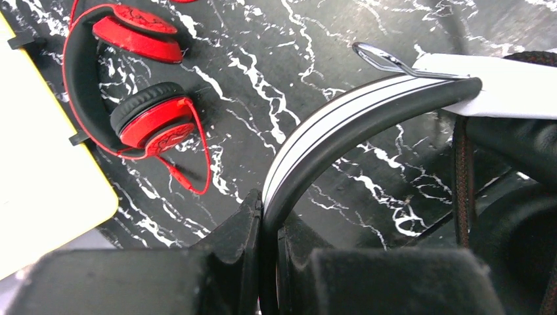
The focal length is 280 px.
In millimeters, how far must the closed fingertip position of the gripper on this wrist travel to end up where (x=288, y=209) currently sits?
51

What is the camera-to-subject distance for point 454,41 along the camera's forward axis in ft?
0.80

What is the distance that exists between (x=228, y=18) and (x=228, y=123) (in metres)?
0.12

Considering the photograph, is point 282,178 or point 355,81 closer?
point 282,178

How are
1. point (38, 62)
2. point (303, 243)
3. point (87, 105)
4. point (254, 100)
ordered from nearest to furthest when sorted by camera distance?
point (303, 243)
point (254, 100)
point (87, 105)
point (38, 62)

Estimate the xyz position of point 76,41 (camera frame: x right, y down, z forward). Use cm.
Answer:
(-23.7, -14.3, 33.7)

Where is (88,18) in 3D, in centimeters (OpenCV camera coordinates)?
(-20.7, -15.9, 31.4)

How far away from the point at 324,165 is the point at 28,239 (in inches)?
17.04

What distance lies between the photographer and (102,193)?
0.40 meters

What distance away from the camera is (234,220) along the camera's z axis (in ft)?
0.32

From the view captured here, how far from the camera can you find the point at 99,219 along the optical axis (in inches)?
15.59

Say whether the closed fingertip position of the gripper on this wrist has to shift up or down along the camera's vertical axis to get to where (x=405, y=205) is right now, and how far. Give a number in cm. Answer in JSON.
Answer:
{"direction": "down", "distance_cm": 3.0}

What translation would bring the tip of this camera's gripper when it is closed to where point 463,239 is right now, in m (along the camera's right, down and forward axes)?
(0.115, 0.030, 0.017)

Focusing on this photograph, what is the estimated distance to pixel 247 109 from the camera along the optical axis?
0.33 metres

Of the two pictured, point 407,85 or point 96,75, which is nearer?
point 407,85

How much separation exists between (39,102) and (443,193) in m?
0.52

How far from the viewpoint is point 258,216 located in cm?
10.1

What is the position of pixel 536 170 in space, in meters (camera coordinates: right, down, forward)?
(0.100, 0.004, 0.107)

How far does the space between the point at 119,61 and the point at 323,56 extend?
0.27 m

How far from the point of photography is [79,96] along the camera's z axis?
367 millimetres

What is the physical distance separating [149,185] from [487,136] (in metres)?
0.40

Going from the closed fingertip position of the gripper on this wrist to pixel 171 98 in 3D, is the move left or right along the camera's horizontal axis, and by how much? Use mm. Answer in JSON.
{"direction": "left", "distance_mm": 102}

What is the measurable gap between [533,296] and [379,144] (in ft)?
0.58

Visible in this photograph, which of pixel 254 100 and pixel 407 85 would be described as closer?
pixel 407 85

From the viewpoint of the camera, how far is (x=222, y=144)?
0.35 meters

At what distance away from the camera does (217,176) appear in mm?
369

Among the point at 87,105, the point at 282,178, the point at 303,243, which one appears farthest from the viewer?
the point at 87,105
